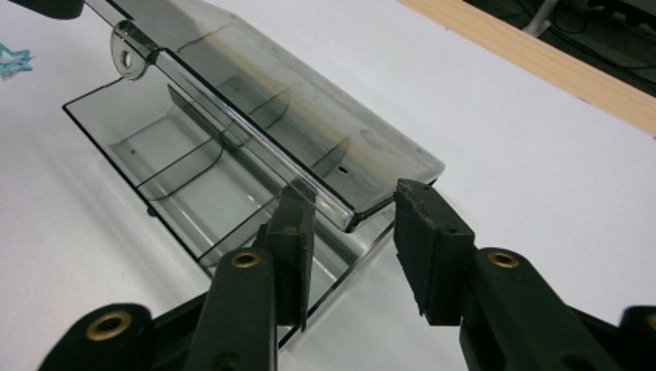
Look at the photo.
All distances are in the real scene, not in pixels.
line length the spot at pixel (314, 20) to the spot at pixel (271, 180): 188 millimeters
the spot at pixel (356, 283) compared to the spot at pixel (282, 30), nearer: The spot at pixel (356, 283)
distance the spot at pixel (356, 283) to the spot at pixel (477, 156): 137 millimeters
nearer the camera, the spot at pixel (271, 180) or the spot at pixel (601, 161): The spot at pixel (271, 180)
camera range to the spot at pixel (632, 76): 1282 millimeters
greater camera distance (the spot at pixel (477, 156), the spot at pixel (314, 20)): The spot at pixel (314, 20)
